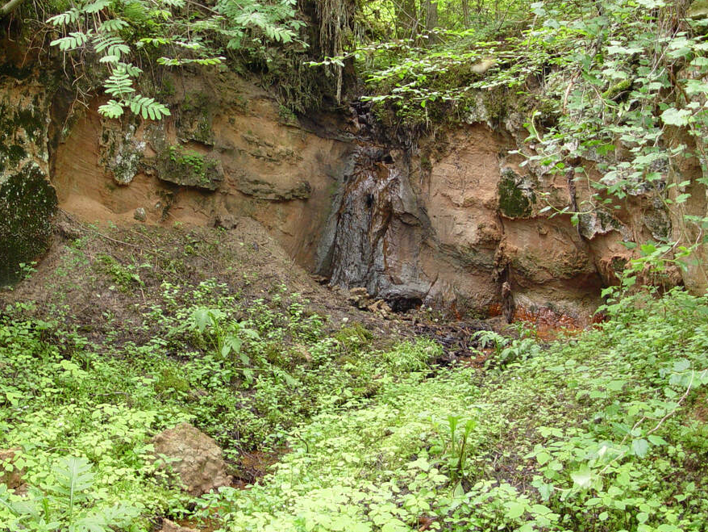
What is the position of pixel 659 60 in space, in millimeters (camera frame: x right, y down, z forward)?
(1742, -1176, 3762)

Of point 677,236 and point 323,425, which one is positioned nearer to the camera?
point 677,236

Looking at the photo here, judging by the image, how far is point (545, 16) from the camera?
529 cm

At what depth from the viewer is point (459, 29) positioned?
40.6 ft

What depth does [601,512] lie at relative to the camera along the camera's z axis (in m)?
3.88

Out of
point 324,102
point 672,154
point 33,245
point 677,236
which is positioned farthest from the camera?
point 324,102

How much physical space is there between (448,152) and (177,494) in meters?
7.86

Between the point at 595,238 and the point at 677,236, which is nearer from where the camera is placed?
the point at 677,236

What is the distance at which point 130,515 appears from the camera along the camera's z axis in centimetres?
364

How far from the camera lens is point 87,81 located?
814 centimetres

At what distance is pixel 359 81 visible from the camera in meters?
11.5

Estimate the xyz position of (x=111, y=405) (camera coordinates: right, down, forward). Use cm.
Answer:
(-206, 118, 537)

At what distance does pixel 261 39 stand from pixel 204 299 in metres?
4.50

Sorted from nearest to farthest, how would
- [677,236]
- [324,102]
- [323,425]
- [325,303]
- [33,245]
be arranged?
[677,236] < [323,425] < [33,245] < [325,303] < [324,102]

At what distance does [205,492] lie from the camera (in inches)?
188

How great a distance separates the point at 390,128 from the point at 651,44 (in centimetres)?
761

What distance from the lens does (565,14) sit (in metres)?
5.58

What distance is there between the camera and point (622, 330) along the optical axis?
21.4 feet

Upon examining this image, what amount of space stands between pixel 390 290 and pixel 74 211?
207 inches

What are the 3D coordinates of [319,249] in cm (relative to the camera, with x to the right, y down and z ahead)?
(-61, -30, 1123)

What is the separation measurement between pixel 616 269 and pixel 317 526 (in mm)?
7444

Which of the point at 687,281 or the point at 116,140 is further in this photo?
the point at 116,140

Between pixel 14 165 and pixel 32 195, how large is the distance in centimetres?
41
